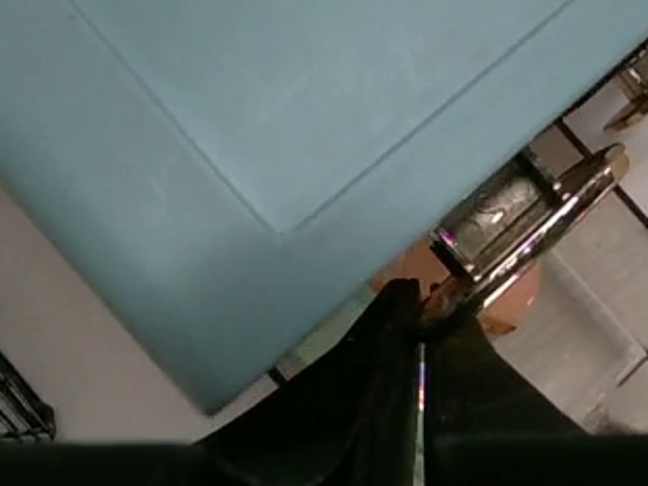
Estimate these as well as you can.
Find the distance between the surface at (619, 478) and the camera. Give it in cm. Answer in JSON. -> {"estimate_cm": 3.2}
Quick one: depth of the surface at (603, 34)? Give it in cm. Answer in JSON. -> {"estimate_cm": 8.0}
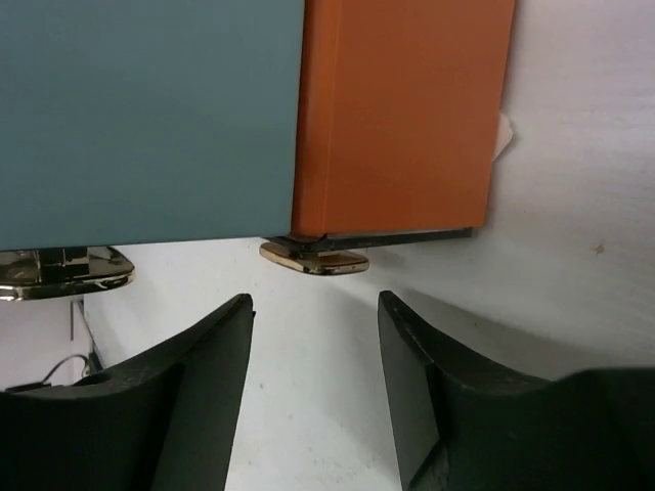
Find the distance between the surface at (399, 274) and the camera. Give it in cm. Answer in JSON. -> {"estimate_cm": 16.3}
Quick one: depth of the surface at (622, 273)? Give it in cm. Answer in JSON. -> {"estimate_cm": 10.4}
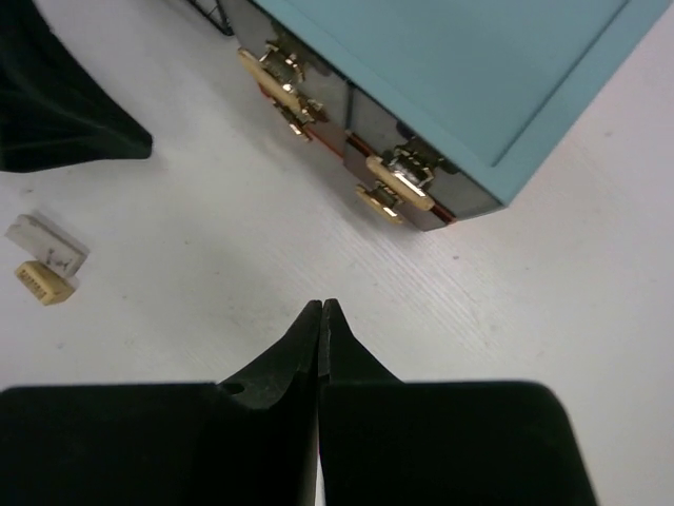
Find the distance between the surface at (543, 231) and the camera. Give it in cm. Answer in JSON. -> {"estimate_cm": 32.1}
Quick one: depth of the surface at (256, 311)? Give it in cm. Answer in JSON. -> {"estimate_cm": 31.6}
